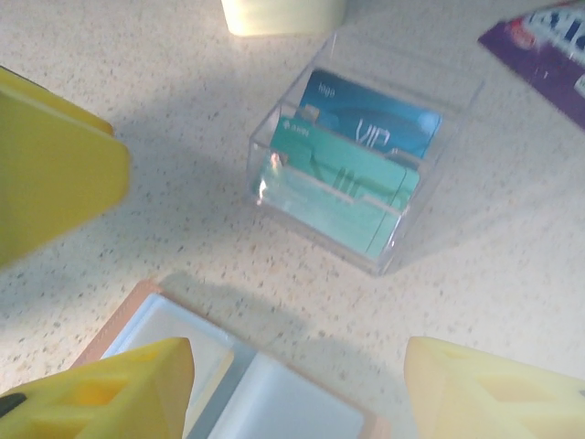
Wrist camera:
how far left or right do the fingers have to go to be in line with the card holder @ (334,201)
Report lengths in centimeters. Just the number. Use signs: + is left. -2.2
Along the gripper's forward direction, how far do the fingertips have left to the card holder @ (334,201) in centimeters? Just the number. 12.8
